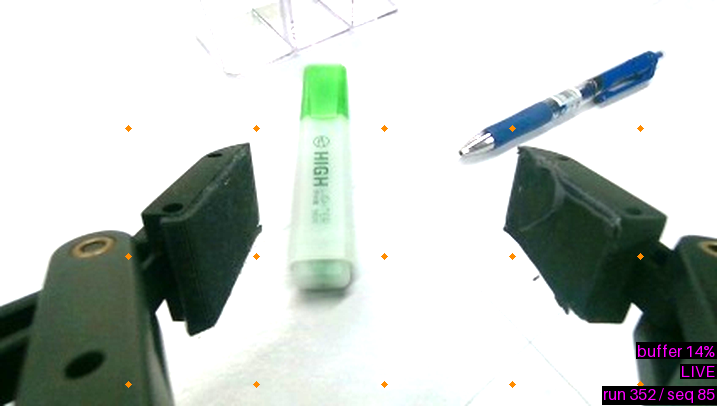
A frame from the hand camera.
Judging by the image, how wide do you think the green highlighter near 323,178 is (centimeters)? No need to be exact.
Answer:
Best guess: 2 cm.
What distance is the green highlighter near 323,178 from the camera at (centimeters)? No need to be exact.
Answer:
Approximately 15 cm.
